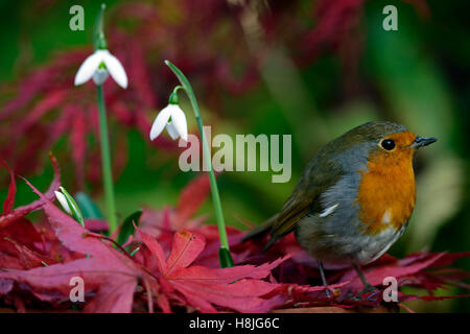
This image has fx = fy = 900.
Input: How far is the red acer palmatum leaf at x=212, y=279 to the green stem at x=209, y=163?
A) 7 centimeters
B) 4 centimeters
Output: A
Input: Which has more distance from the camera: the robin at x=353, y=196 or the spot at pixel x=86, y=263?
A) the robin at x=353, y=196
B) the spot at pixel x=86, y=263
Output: A
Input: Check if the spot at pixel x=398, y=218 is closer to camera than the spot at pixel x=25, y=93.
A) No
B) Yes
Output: B
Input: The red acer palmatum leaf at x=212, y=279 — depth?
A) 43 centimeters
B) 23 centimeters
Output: A
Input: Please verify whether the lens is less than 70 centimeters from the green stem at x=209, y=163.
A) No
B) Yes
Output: B
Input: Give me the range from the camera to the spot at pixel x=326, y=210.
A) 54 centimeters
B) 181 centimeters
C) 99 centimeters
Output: A
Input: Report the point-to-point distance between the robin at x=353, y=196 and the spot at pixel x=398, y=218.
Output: 3 centimeters
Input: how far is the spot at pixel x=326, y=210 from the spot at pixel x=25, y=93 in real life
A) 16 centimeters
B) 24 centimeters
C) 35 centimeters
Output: B
